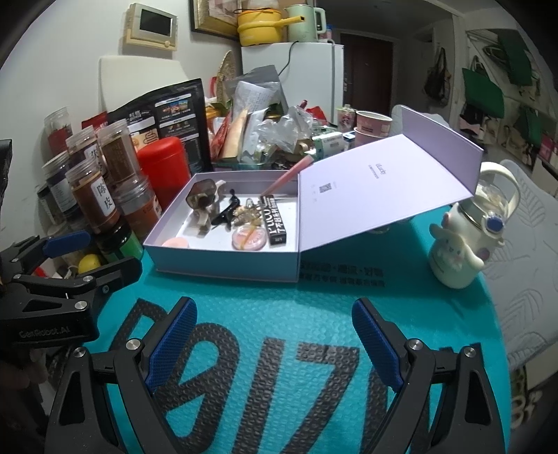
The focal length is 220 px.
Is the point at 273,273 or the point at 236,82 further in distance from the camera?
the point at 236,82

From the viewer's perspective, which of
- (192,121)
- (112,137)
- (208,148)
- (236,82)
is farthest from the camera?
(236,82)

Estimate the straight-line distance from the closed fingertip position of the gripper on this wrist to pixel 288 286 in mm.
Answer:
154

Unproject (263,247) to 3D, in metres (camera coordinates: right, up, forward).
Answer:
(-0.017, -0.015, 0.332)

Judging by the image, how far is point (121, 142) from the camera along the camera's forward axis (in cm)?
26.1

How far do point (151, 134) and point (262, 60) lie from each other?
31.01 inches

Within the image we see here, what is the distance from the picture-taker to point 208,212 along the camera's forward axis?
0.360 metres

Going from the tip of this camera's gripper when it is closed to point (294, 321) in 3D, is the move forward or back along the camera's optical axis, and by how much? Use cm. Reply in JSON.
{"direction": "forward", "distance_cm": 11.1}

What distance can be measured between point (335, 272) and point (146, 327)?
271 mm

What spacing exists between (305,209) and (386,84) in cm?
390.5

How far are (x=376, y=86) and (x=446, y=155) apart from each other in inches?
149.97

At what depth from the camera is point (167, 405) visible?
158mm

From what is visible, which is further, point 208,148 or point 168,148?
point 208,148

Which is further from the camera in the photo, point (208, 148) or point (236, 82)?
point (236, 82)

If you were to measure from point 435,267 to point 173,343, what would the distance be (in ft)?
1.110

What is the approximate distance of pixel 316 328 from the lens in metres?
0.232

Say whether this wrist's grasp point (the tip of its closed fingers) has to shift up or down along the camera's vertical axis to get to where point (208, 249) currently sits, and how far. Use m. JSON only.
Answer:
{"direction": "up", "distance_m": 0.022}

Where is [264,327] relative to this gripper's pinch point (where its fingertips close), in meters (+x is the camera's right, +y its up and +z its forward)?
(-0.013, -0.067, 0.107)

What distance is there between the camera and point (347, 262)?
30.4 cm

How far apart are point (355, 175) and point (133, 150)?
36.7 cm

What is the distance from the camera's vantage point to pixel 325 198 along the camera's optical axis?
288 mm

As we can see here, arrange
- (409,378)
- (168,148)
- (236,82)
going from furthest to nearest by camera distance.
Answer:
(236,82), (168,148), (409,378)

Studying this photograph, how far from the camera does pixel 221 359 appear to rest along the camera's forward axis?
0.206 m

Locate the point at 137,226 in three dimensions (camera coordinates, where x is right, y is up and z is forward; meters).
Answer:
(-0.244, 0.022, 0.325)

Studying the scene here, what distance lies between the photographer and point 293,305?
25.7cm

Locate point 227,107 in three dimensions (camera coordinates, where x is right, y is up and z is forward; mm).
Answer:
(-159, 447, 622)

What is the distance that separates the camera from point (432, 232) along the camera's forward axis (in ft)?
0.795
